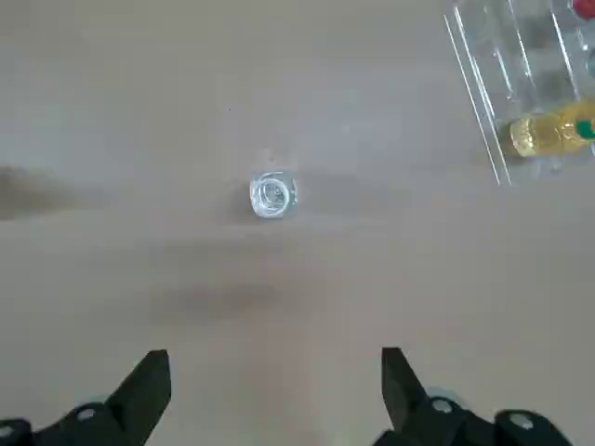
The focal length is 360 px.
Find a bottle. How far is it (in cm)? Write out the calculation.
Position in the image: (561, 132)
Endpoints: (550, 114), (560, 154)
Apparent size = √((560 - 550)² + (154 - 114)²) = 41 px
Real size ≈ 6.0 cm
Distance = focal length · real size / apparent size = 360 · 6.0 / 41 = 52.7 cm
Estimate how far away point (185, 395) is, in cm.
64.1
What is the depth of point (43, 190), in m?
0.594
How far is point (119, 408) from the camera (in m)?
0.160
